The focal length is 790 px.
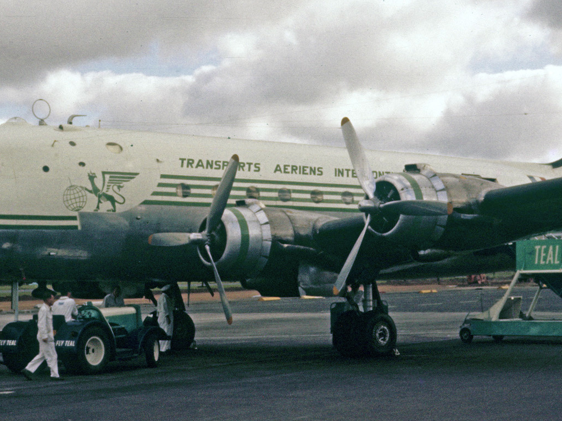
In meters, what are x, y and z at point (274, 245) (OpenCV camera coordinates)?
(-0.13, 0.79, 17.87)

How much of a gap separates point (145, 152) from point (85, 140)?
4.54 feet

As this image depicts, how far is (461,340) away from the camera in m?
22.7

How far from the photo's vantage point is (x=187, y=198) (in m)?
19.1

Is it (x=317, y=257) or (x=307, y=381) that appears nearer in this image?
(x=307, y=381)

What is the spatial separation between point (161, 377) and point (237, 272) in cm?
329

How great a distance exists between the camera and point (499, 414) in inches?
399

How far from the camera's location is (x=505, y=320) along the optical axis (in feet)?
72.9

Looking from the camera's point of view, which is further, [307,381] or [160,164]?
[160,164]

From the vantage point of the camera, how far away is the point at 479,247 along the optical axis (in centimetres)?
1750

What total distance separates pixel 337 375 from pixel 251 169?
22.1 feet

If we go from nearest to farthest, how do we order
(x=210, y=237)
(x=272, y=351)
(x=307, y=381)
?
(x=307, y=381), (x=210, y=237), (x=272, y=351)

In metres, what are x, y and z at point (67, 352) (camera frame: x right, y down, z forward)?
(-4.28, 2.86, 15.89)

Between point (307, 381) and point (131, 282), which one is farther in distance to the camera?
point (131, 282)

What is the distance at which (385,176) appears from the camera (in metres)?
16.8

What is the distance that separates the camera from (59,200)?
17.7 metres

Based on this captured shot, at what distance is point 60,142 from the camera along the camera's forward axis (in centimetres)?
1828

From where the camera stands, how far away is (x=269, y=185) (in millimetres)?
20270

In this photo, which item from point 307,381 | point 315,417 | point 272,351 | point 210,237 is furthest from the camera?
point 272,351

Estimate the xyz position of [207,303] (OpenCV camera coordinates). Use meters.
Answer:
(-5.57, 7.10, 60.25)

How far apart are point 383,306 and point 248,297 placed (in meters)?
48.0

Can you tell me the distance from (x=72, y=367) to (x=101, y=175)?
15.0 feet

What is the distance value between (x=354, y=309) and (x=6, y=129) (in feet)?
30.1
